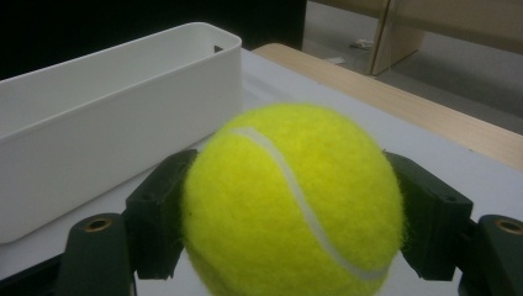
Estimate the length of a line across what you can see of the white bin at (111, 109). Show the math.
True span ≈ 13.0 cm
Edges: (93, 54), (131, 176)
Apparent span = √((131 − 93)² + (176 − 54)²) = 128 px
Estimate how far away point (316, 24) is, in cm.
236.9
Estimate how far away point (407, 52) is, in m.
1.823
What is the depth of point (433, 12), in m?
1.329
